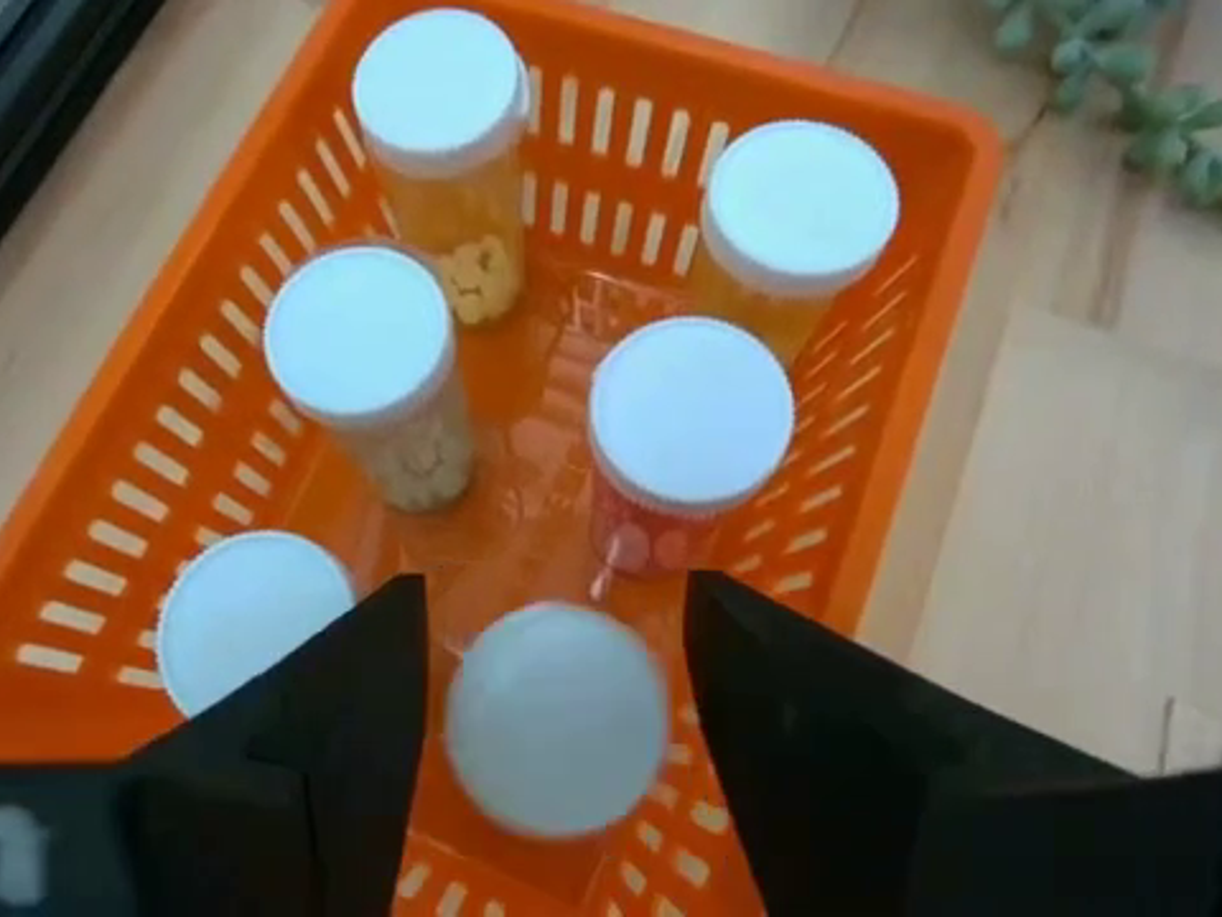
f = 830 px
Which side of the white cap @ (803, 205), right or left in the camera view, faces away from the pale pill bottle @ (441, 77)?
Right.
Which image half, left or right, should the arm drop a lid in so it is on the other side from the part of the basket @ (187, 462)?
Right.
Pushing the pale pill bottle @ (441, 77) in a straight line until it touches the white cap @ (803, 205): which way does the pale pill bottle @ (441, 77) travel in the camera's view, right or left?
Right.
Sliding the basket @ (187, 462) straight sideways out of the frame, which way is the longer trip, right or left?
Right.
